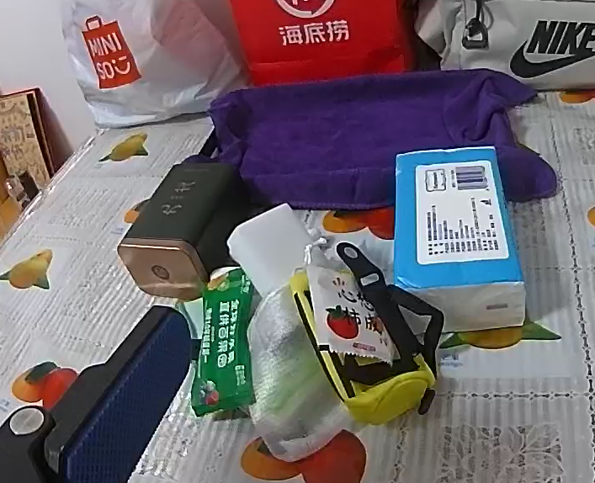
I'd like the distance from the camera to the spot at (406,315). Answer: 13.8 in from the camera.
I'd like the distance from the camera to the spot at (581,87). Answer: 22.0 in from the camera.
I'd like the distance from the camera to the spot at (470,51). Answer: 22.8 in from the camera.
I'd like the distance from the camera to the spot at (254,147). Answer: 24.3 in from the camera.
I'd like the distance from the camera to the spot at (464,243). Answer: 13.8 in from the camera.
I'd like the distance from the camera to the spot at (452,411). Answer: 12.7 in from the camera.
